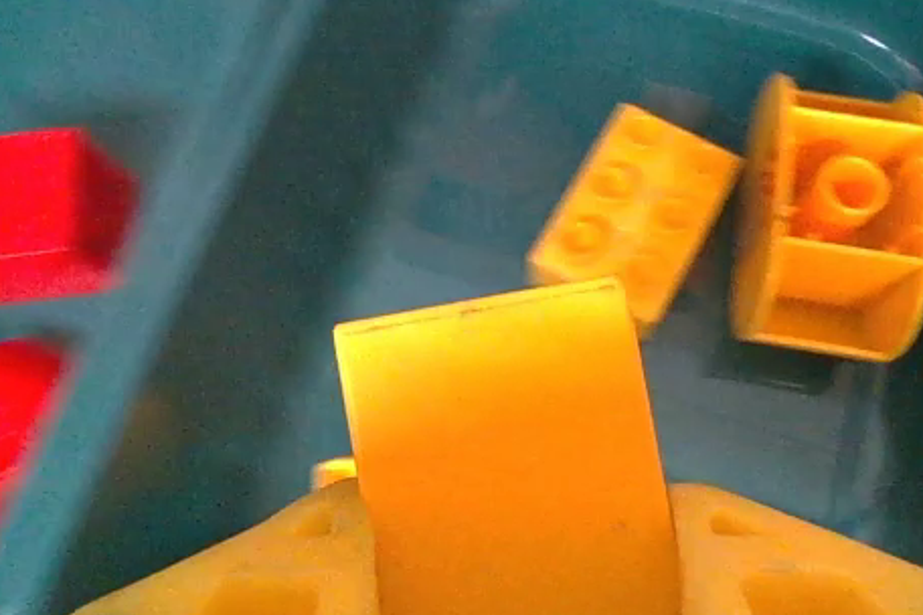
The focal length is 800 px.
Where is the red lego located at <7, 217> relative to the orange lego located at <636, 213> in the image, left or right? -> left
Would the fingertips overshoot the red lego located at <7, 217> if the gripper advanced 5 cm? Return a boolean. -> false
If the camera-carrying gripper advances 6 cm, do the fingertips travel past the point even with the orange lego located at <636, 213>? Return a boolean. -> false
